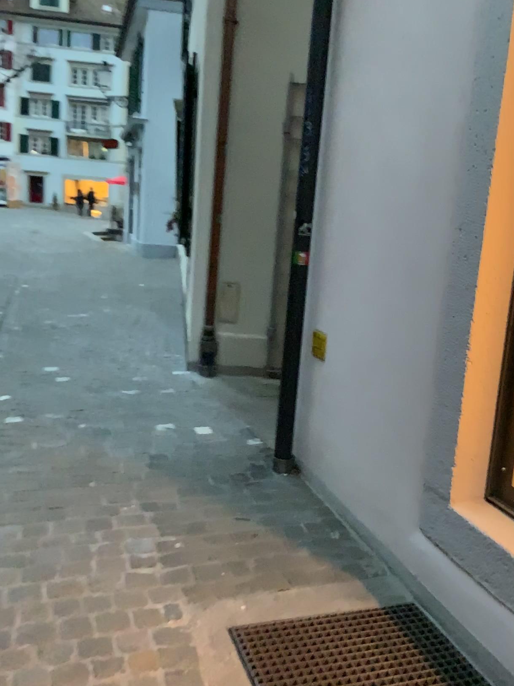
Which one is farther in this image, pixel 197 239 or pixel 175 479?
pixel 197 239

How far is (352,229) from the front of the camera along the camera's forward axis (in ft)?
9.33

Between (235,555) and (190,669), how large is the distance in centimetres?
63

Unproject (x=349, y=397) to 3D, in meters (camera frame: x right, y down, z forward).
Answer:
(0.39, 0.23, 2.84)

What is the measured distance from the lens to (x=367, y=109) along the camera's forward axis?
8.87ft

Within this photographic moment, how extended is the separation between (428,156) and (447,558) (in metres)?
1.34

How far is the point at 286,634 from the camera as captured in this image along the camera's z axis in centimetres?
206

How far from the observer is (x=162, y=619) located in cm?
211

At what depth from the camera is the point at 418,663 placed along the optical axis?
1994 millimetres

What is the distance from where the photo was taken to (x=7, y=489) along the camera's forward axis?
9.71 ft

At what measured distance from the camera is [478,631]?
1979mm

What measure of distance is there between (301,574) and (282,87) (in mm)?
3474

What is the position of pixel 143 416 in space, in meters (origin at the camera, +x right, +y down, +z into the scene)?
(-0.66, 0.43, 3.96)

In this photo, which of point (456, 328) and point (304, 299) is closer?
point (456, 328)

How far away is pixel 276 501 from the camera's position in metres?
2.99

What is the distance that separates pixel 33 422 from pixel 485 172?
281 cm

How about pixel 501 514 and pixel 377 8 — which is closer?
pixel 501 514

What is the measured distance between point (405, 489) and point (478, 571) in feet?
1.45

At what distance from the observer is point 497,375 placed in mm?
2130

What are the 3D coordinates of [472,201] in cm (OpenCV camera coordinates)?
(66, -43, 202)

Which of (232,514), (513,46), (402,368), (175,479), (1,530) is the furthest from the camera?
(175,479)

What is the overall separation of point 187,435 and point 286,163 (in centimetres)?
218

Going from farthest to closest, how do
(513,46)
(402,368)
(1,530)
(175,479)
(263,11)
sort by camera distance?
(263,11), (175,479), (1,530), (402,368), (513,46)
